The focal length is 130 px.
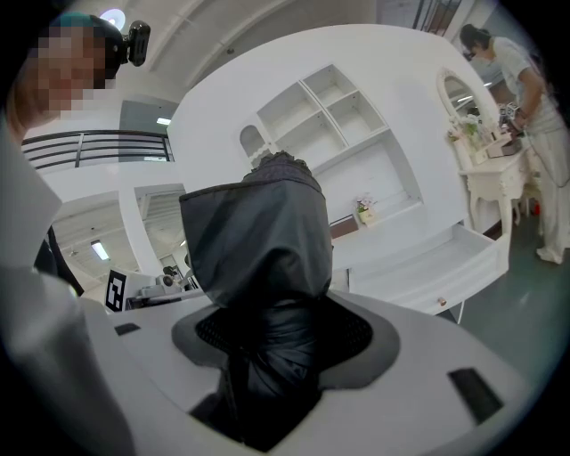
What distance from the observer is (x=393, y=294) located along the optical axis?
1.300 ft

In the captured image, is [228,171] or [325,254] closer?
[325,254]

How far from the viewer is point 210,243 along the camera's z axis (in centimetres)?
7.0

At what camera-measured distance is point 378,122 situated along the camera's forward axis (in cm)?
65.2

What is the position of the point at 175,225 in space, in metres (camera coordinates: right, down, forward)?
(-3.417, 0.021, 3.472)

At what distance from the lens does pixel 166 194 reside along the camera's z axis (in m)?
1.835

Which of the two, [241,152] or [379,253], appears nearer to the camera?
[379,253]

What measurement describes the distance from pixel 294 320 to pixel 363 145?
3.549 feet

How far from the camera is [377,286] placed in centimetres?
48.2

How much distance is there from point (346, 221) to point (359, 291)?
511mm

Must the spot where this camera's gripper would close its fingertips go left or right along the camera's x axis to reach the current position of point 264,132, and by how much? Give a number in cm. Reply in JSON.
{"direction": "left", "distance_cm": 15.8}

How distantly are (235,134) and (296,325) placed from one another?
4.222 ft

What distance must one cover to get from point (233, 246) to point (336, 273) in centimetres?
60.3

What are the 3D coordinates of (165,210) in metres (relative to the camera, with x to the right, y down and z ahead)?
(-2.597, -0.311, 2.296)

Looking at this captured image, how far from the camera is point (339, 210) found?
1.070 meters

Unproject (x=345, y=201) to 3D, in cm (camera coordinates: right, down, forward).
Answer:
(48.0, -19.1, 103.5)

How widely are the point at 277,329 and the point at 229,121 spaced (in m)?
1.829

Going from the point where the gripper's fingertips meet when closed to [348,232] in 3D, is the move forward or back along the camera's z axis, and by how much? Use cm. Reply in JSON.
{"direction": "forward", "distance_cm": 80.4}

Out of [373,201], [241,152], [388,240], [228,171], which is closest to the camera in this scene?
[388,240]

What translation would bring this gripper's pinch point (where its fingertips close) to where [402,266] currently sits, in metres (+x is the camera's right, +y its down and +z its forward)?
(0.542, 0.140, 0.385)

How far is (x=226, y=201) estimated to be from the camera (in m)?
0.068

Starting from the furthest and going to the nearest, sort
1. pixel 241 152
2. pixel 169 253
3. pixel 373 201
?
pixel 169 253
pixel 241 152
pixel 373 201

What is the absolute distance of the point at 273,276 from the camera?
0.071 m

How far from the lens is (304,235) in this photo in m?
0.076

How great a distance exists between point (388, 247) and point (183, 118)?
296.4 cm

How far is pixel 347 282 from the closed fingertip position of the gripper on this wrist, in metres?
0.572

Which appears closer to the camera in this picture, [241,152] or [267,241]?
[267,241]
